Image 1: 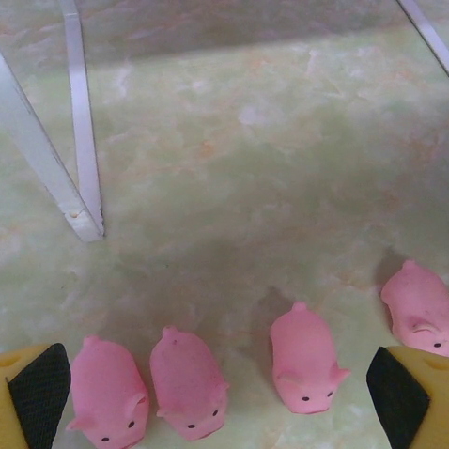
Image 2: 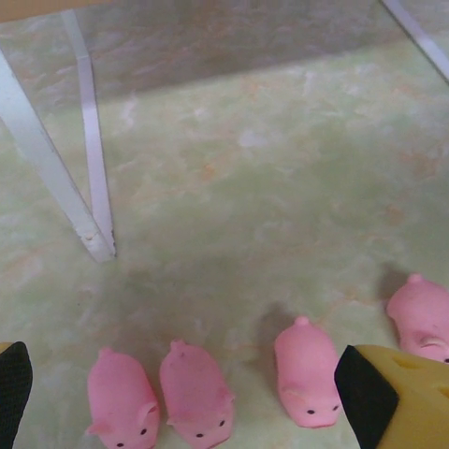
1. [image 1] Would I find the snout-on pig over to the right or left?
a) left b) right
b
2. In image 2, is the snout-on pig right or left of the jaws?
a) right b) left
b
